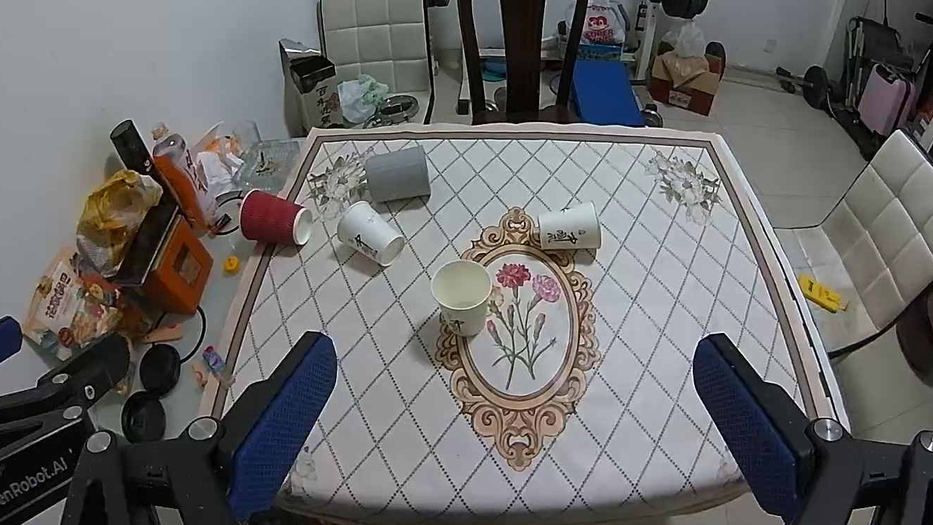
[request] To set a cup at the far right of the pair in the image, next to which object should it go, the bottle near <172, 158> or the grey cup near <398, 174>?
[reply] the grey cup
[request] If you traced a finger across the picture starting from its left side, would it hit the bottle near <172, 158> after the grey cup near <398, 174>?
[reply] no
